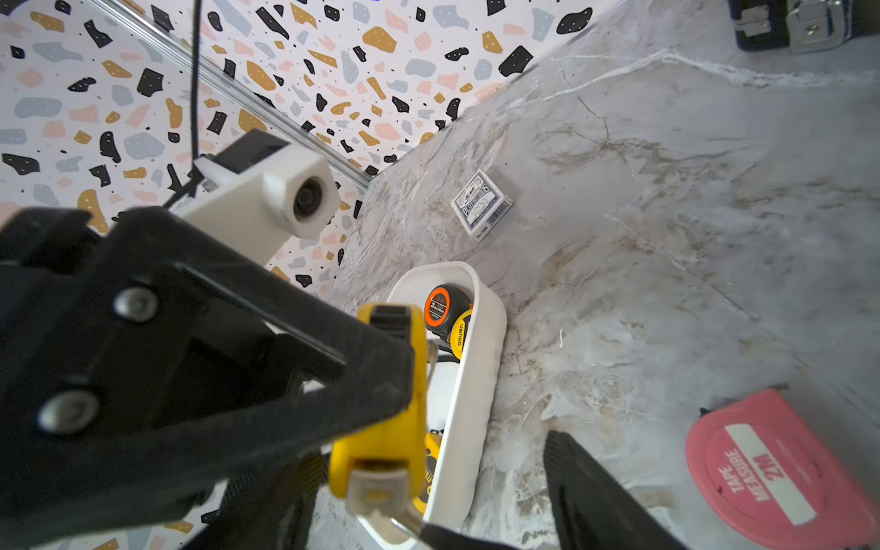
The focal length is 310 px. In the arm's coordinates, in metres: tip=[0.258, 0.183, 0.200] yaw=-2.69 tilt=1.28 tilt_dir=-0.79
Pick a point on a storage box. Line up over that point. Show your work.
Storage box: pixel (481, 203)
Going straight down, the gripper lands at: (652, 496)
Gap right in the image ~ -0.077 m
Gap up in the image ~ 0.306 m
Image right, in the arm's axes = (cos(yaw), sin(yaw)) = (cos(-2.69), sin(-2.69)) = (-0.900, -0.436)
Image up, in the arm's axes = (-sin(yaw), cos(yaw)) = (0.436, -0.900)
Move = gap right * image right + gap up * image up = -0.077 * (-0.900, -0.436) + 0.306 * (0.436, -0.900) = (0.203, -0.242) m
Target = tip + move = (0.258, 0.183) + (0.203, -0.242) = (0.461, -0.059) m
Distance to move = sqrt(0.203**2 + (-0.242)**2) = 0.316 m
Lined up to begin with (within 0.02 m)? 0.316 >= 0.02, so no
